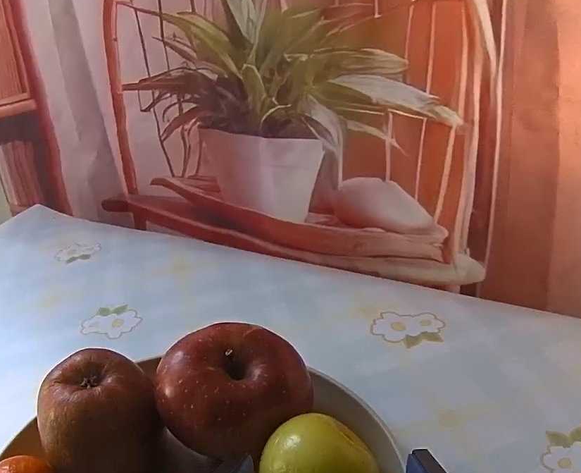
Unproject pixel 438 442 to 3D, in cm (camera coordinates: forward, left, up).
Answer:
(23.0, -7.0, -9.7)

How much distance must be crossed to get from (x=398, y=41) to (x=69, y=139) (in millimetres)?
437

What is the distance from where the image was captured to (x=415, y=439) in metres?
0.234

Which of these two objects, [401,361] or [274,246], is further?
[274,246]

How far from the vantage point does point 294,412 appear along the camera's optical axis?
208 millimetres

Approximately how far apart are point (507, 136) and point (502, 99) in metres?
0.030

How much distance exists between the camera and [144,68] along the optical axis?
20.43 inches

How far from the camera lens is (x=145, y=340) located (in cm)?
32.9

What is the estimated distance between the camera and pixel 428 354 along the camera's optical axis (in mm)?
289

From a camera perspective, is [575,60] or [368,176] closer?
[575,60]

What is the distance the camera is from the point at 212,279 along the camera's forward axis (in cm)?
38.8

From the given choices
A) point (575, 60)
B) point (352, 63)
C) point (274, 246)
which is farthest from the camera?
point (274, 246)

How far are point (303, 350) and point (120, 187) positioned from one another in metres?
0.417

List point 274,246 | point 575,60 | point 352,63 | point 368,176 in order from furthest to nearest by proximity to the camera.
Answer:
point 274,246 > point 368,176 > point 352,63 > point 575,60

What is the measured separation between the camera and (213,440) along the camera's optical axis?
20.0cm

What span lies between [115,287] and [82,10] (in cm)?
33.6

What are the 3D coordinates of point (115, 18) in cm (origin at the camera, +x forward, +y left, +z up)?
(50.5, 18.6, 23.7)

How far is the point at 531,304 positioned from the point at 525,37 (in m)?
0.232

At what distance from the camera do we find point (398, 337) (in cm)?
30.6

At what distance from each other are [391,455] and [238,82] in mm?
369

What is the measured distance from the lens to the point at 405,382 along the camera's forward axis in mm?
271

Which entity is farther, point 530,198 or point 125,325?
point 530,198

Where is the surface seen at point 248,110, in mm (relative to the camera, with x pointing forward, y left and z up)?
(477, 39, 117)
